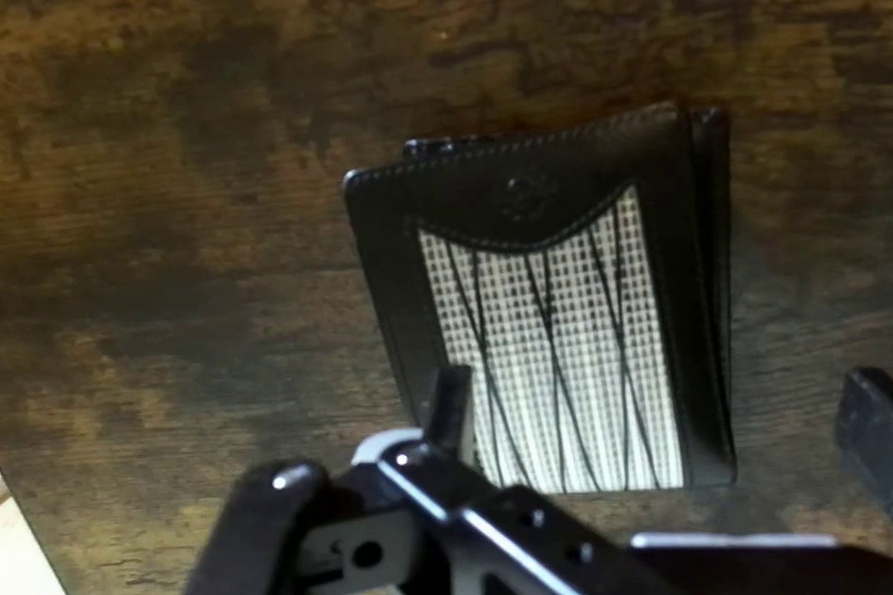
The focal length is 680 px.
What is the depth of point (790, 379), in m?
0.21
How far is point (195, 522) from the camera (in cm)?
27.6
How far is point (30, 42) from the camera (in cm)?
20.3
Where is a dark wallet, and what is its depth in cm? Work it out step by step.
Location: (542, 238)
Endpoints: (375, 308), (727, 293)
Apparent size = sqrt((727 - 375)^2 + (308 - 293)^2) = 352 px
Physical size ≈ 9.6 cm
Depth = focal length * physical size / apparent size = 680 * 9.6 / 352 = 18.5 cm
